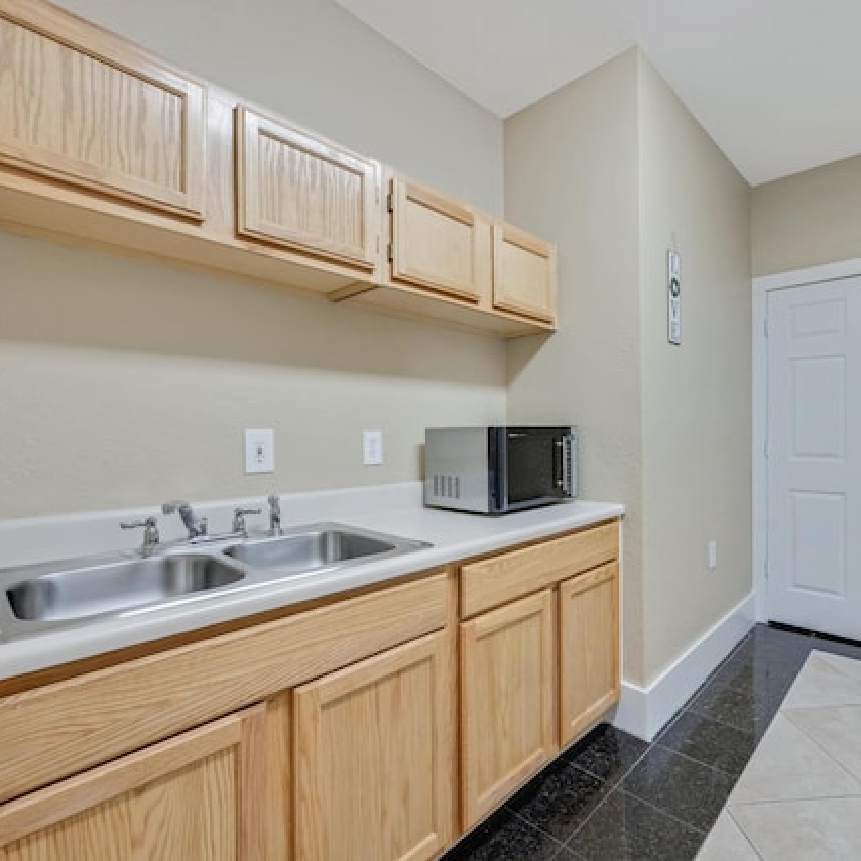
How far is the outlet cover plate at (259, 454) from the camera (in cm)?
157.9
